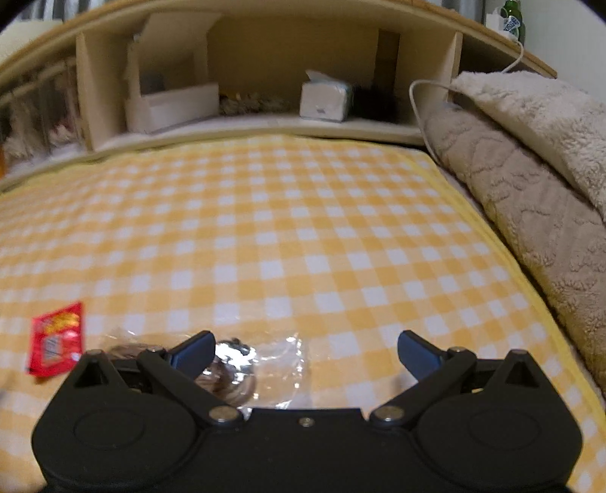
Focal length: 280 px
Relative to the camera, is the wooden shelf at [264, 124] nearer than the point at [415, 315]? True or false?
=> False.
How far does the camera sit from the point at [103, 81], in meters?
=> Around 0.353 m.
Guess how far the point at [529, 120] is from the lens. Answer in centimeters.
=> Around 26.3 cm.
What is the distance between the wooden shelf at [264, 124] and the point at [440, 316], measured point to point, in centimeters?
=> Around 44.0 cm.
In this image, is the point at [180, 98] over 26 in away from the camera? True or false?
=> False.
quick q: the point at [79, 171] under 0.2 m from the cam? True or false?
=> False.
